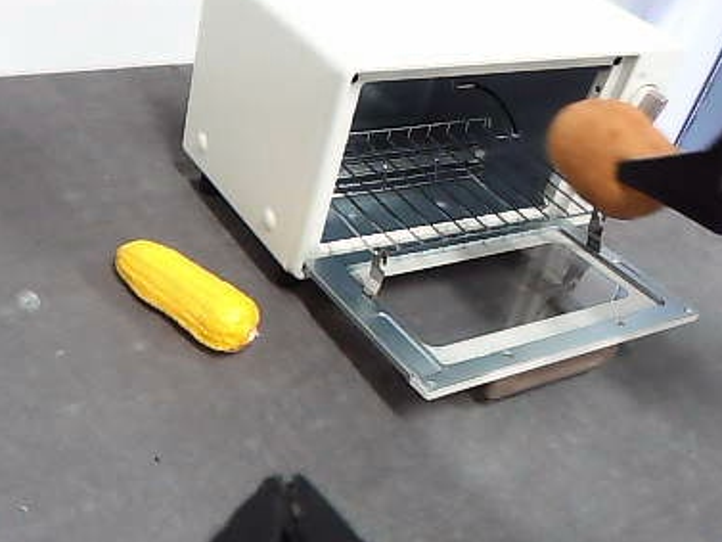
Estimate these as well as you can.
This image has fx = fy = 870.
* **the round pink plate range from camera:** Not in frame.
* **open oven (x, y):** <387, 96>
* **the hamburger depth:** Hamburger not visible.
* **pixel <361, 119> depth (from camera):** 82.7 centimeters.
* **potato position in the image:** <602, 158>
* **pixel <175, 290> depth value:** 61.2 centimeters.
